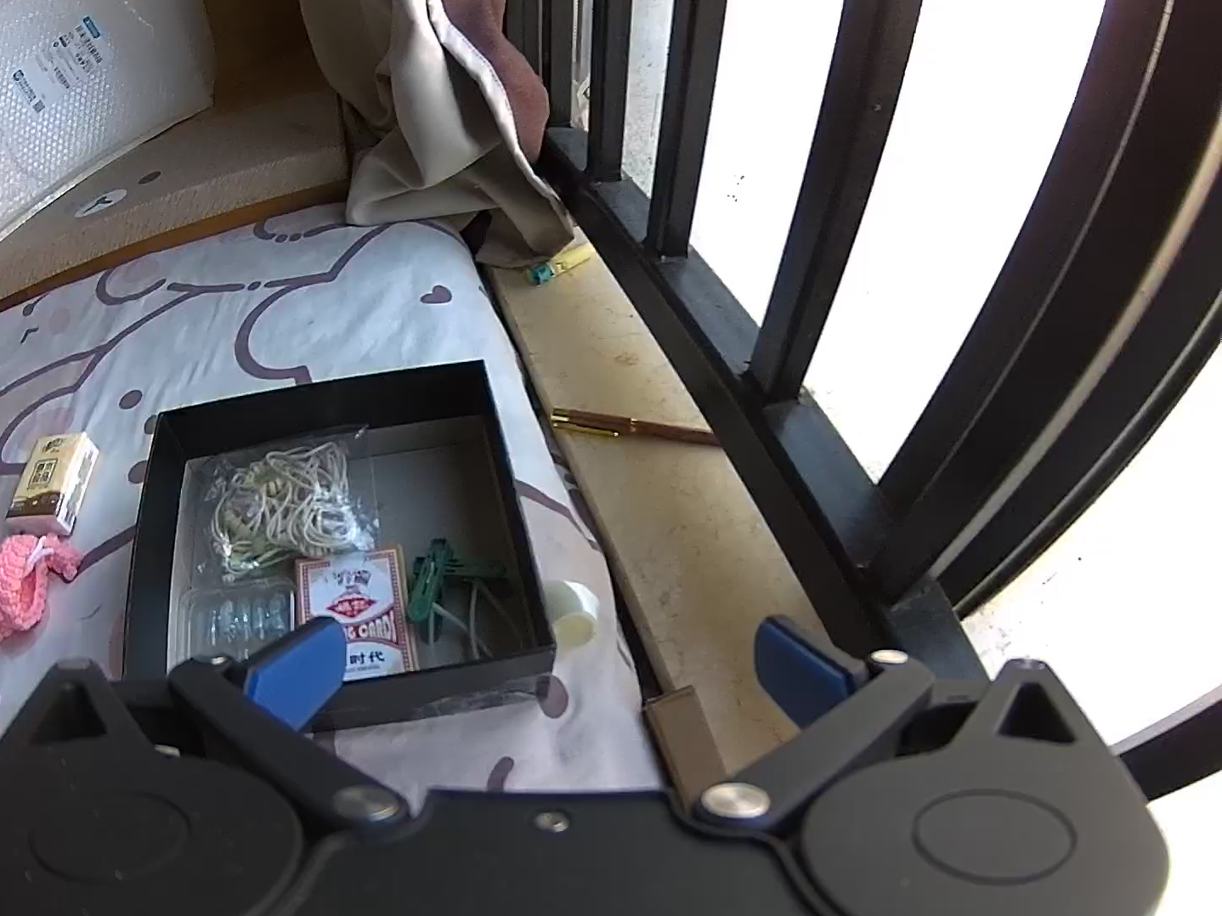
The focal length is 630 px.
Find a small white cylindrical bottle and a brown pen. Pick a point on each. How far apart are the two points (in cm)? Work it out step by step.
Small white cylindrical bottle: at (574, 612), depth ≈ 32.2 cm
Brown pen: at (632, 426), depth ≈ 47.5 cm
Gap in the image plane ≈ 11.5 cm
Depth gap = 47.5 − 32.2 = 15.3 cm
Total distance = √(gap in the image plane² + depth gap²) = √(11.5² + 15.3²) = 19.1 cm
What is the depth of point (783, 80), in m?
0.283
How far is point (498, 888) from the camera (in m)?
0.045
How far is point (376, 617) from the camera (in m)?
0.302
